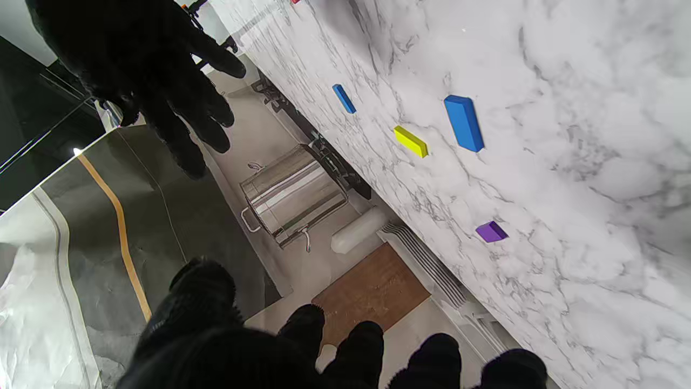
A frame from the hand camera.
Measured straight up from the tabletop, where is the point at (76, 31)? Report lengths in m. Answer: About 0.172 m
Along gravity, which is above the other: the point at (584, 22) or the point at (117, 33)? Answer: The point at (117, 33)
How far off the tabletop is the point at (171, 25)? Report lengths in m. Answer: About 0.122 m
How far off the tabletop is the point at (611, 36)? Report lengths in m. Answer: About 0.000 m
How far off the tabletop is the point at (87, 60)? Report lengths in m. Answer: About 0.182 m
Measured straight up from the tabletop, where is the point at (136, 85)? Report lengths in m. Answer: About 0.170 m
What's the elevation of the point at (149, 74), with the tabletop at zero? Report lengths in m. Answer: About 0.158 m
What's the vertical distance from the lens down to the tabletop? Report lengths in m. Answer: About 0.118 m
